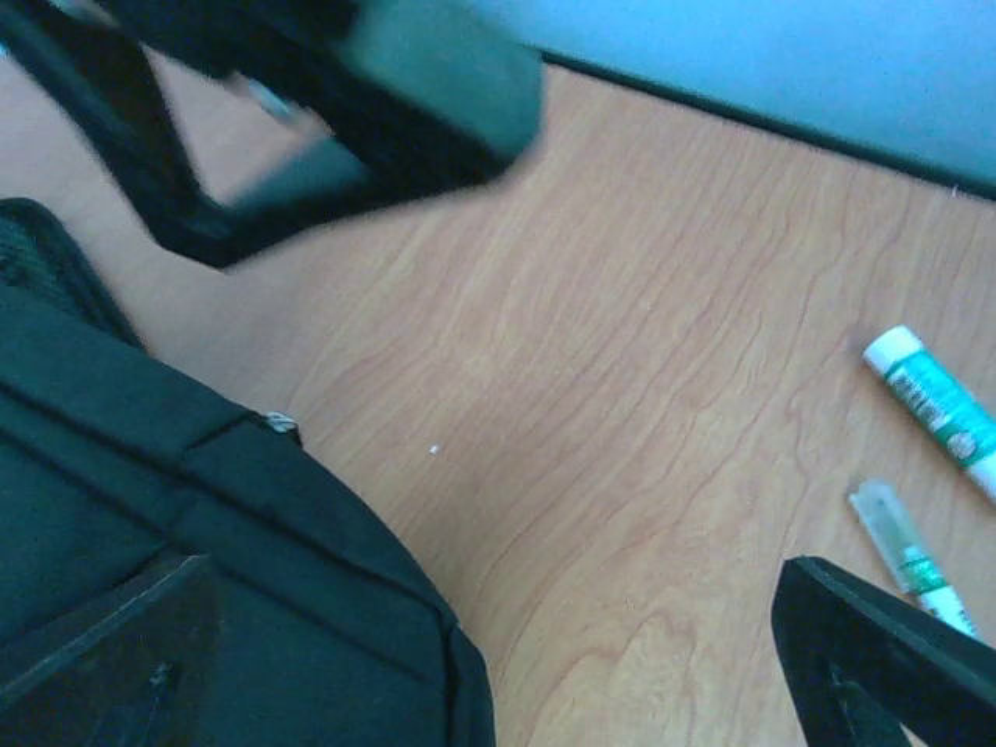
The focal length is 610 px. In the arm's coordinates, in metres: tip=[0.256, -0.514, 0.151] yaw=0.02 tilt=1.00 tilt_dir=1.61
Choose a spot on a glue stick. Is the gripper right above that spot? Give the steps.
Glue stick: pixel (945, 408)
Going straight down, the gripper lands at: (508, 689)
Gap right in the image ≈ 0.178 m
Gap up in the image ≈ 0.098 m
Image right, in the arm's axes = (cos(yaw), sin(yaw)) = (cos(0.02), sin(0.02)) = (1.000, 0.020)
Image up, in the arm's axes = (-sin(yaw), cos(yaw)) = (-0.020, 1.000)
Move = gap right * image right + gap up * image up = 0.178 * (1.000, 0.020) + 0.098 * (-0.020, 1.000) = (0.176, 0.102) m
Target = tip + move = (0.256, -0.514) + (0.176, 0.102) = (0.432, -0.412) m
Distance to move = sqrt(0.176^2 + 0.102^2) = 0.203 m
Lined up (within 0.02 m)? 0.203 >= 0.02, so no
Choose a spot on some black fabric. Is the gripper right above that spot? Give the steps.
Black fabric: pixel (129, 466)
Going straight down, the gripper lands at: (508, 689)
Gap right in the image ≈ -0.118 m
Gap up in the image ≈ 0.057 m
Image right, in the arm's axes = (cos(yaw), sin(yaw)) = (cos(0.02), sin(0.02)) = (1.000, 0.020)
Image up, in the arm's axes = (-sin(yaw), cos(yaw)) = (-0.020, 1.000)
Move = gap right * image right + gap up * image up = -0.118 * (1.000, 0.020) + 0.057 * (-0.020, 1.000) = (-0.119, 0.055) m
Target = tip + move = (0.256, -0.514) + (-0.119, 0.055) = (0.137, -0.459) m
Distance to move = sqrt((-0.119)^2 + 0.055^2) = 0.131 m
Lined up (within 0.02 m)? 0.131 >= 0.02, so no
